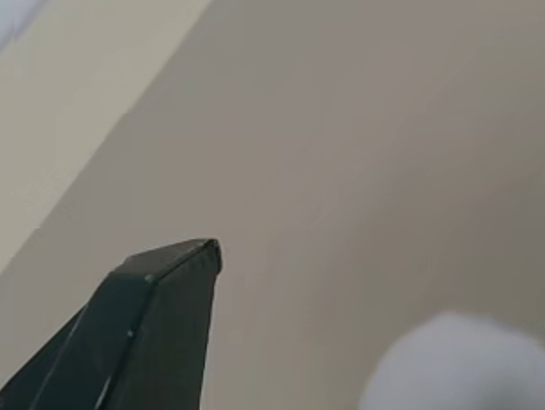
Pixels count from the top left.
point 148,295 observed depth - 7.6 cm
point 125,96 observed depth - 40.3 cm
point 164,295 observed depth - 7.9 cm
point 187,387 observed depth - 8.5 cm
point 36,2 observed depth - 56.2 cm
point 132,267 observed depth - 8.5 cm
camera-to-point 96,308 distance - 7.4 cm
